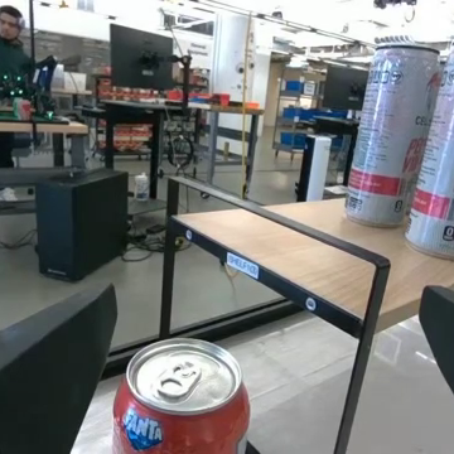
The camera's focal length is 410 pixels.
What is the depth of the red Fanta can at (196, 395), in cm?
18.9
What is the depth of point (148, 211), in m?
3.390
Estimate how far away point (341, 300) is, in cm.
22.7
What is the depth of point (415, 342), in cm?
48.7
